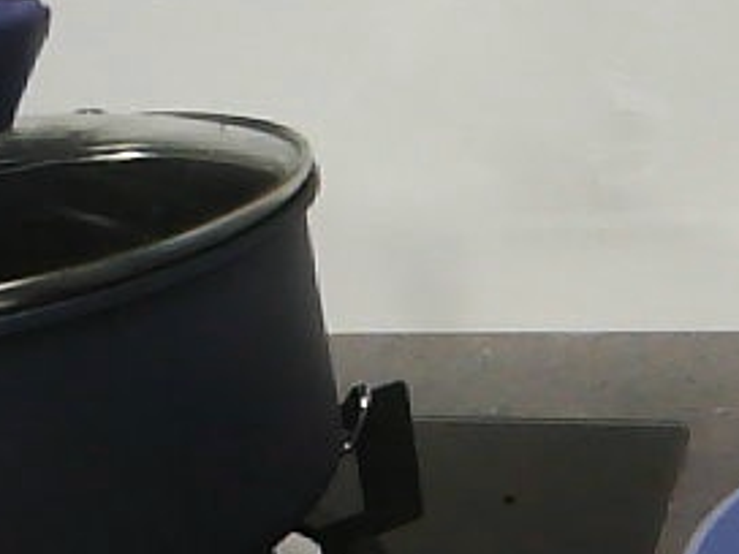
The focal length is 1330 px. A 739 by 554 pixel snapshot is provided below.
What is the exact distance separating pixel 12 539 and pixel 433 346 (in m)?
0.35

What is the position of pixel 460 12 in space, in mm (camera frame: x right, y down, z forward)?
(40, -117, 591)

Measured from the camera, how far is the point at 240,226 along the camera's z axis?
30.9 cm

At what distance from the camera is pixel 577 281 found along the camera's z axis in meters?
0.62

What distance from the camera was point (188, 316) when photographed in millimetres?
302

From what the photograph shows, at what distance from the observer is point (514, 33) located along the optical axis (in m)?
0.59

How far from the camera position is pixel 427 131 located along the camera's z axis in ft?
2.02

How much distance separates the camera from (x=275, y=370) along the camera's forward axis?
0.33 meters

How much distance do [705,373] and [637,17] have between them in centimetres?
15.5

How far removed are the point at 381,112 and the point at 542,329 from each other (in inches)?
5.01

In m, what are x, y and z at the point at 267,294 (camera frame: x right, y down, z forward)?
(-0.024, 0.004, 0.322)

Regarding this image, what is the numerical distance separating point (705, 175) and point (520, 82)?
0.302 ft

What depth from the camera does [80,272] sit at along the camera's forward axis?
0.28 metres

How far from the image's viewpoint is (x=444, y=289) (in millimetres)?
640

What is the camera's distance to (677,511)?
1.483 feet

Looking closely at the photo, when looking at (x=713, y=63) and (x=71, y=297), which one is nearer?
(x=71, y=297)

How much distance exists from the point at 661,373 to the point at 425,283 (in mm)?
133

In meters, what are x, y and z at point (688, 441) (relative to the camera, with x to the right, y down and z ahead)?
(0.122, 0.063, 0.498)

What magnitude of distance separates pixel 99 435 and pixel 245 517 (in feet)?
0.15
